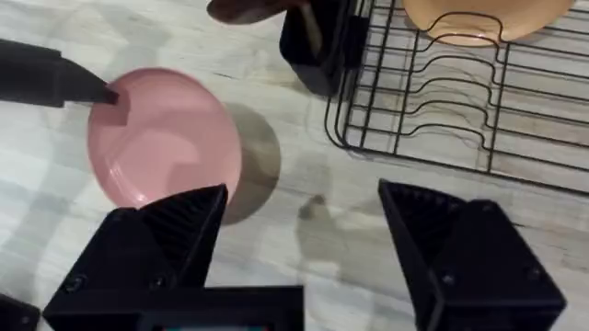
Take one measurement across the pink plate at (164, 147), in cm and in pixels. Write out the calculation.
True span ≈ 16.5 cm
Edge pixels: (87, 142), (236, 129)
Span in pixels = √((236 − 87)² + (142 − 129)²) = 150 px
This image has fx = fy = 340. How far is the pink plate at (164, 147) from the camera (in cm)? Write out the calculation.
Depth = focal length × true span ÷ span in pixels = 340 × 16.5 ÷ 150 = 37.4 cm
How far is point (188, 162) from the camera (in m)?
0.379
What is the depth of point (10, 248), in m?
0.491
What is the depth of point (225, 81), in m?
0.475
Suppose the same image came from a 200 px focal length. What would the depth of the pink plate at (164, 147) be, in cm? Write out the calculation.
Depth = focal length × true span ÷ span in pixels = 200 × 16.5 ÷ 150 = 22.0 cm
